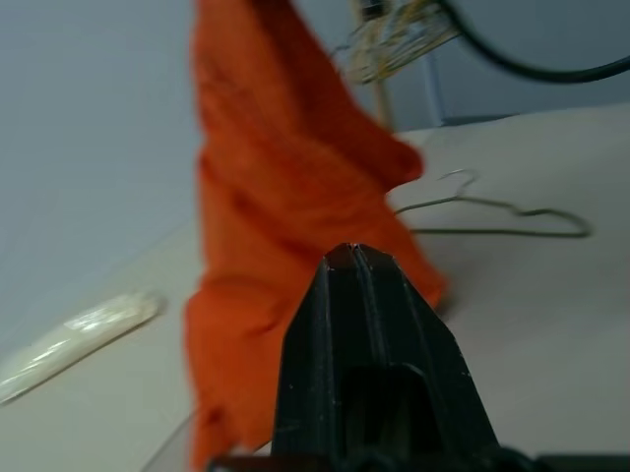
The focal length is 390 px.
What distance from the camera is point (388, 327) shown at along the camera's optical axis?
0.210 ft

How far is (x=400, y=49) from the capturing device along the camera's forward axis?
0.691 metres

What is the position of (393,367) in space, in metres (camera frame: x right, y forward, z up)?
(0.012, 0.060, -0.020)

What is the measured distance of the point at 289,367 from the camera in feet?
0.211

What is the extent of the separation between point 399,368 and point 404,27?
2.575 ft

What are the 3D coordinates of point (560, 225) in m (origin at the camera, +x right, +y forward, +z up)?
(0.242, 0.384, 0.012)

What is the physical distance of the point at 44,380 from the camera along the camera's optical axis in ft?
1.565

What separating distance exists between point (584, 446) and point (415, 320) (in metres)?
0.232

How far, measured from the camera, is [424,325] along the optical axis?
0.067 metres

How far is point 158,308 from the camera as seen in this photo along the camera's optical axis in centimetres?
51.8

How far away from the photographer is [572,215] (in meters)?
0.389

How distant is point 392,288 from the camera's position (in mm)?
71

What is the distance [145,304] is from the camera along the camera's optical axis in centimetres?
50.6

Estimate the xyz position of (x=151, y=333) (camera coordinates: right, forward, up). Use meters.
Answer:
(-0.204, 0.483, -0.120)
